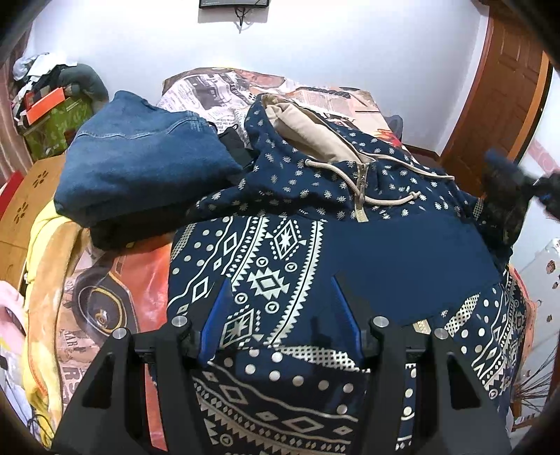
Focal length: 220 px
Input: How much deeper does the point at (x=260, y=43) sit in the image than the point at (x=332, y=199)? No need to be exact. Tell me briefly.
Output: About 714 mm further away.
Input: Find the difference in distance from the camera, the point at (x=386, y=57) versus the point at (x=353, y=400). No need to be exact. Tell me briefly.
Output: 947 mm more distance.
Input: Report the depth value at the point at (x=169, y=125). No need to be exact. Tell me briefly.
Output: Estimated at 276 mm.
Input: Distance, the point at (x=260, y=43) to the point at (x=386, y=57)? No need to be exact. Tell me briefly.
Output: About 907 mm.
